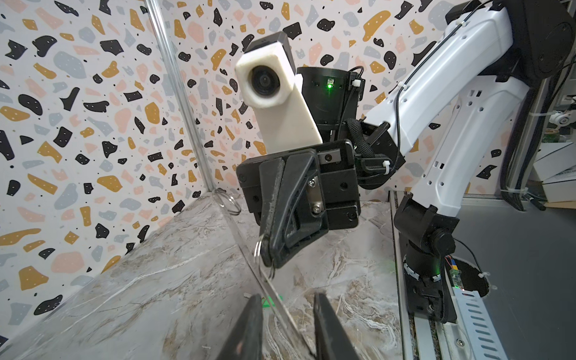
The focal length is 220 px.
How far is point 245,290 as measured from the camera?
458mm

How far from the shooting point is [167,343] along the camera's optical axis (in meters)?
0.38

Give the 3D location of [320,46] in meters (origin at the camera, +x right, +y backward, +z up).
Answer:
(0.092, -0.621, 0.358)

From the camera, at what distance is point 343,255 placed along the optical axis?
0.50 meters

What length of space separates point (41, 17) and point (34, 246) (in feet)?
1.56

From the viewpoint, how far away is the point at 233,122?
81.0 centimetres

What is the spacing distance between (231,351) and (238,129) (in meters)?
0.81

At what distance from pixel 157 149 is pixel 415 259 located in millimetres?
806

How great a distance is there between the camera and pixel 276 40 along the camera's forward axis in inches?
5.78

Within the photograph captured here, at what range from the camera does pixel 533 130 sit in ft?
1.64

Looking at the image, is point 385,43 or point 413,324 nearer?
point 413,324

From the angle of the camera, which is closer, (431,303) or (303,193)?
(303,193)

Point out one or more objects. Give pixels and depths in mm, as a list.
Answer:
- small green key (268, 304): 418 mm

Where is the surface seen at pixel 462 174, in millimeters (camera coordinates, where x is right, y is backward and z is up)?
(272, -334, 8)

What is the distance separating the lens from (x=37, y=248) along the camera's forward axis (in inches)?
19.10

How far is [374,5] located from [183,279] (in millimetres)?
786

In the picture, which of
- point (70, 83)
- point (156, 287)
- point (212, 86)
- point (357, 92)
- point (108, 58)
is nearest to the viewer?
point (357, 92)

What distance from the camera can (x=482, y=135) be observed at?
31.3 cm
